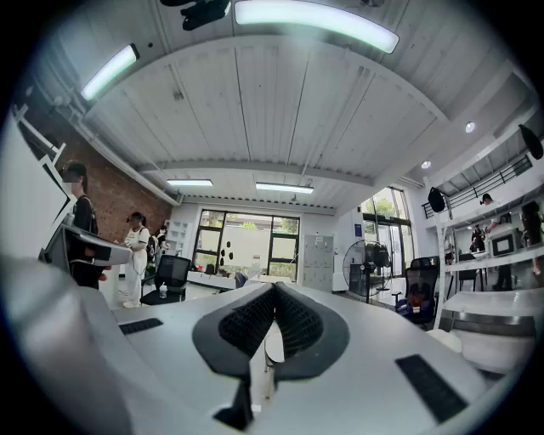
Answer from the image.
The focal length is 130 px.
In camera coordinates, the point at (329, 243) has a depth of 154 in.
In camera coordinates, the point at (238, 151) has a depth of 91 in.
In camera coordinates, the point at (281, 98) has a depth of 52 in.
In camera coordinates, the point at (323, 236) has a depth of 156 in.
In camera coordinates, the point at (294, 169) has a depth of 102 in.
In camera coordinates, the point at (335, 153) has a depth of 85 in.
